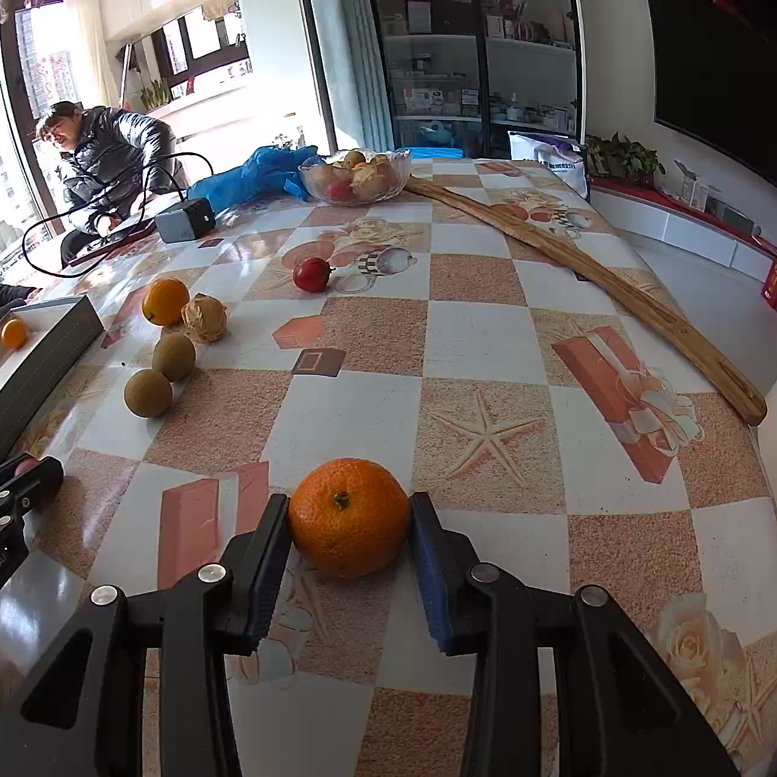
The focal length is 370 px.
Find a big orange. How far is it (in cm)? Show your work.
Location: (348, 513)
Edge pixels: (289, 517), (409, 517)
Size in pixels = 409 - 289 = 120 px
Real size: about 3.5 cm
Depth = focal length * real size / size in pixels = 370 * 3.5 / 120 = 10.8 cm
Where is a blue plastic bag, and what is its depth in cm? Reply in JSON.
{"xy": [268, 171], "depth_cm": 39.2}
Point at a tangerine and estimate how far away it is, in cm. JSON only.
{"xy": [165, 295], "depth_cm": 22.0}
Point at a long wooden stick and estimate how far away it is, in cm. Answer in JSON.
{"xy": [647, 308], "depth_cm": 16.8}
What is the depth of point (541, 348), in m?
0.17
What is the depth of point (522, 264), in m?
0.23
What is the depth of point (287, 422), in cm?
16.4
